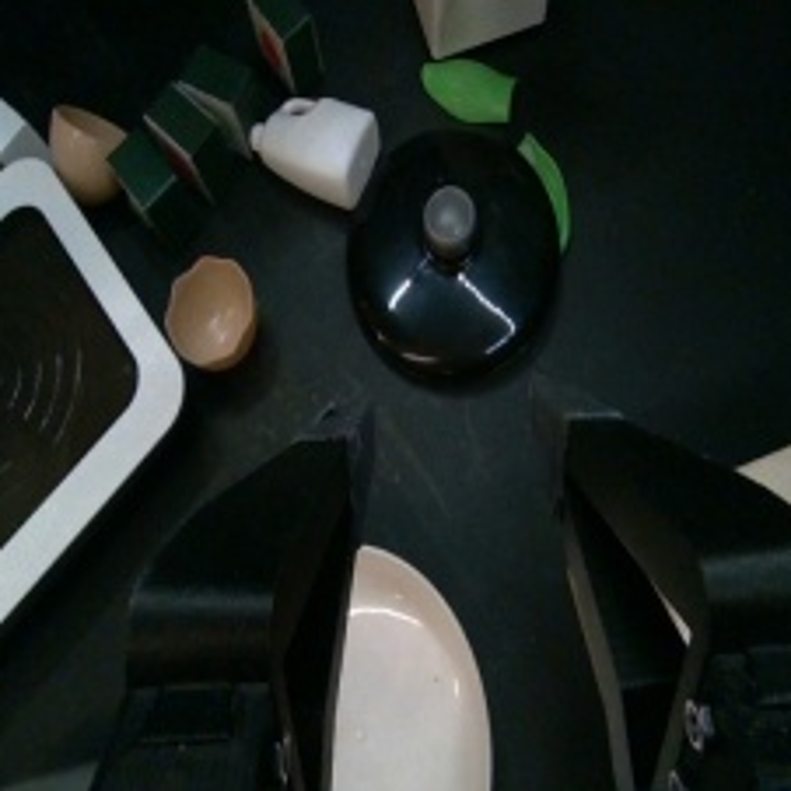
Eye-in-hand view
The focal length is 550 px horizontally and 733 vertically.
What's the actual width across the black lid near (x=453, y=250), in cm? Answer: Approximately 10.1cm.
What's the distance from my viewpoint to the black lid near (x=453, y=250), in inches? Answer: Approximately 10.1in.
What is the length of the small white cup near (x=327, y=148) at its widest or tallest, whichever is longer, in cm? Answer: Approximately 5.7cm.
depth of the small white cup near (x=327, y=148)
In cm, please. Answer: Approximately 27.3cm.
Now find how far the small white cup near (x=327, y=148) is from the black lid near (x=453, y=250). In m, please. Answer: Approximately 0.076m.
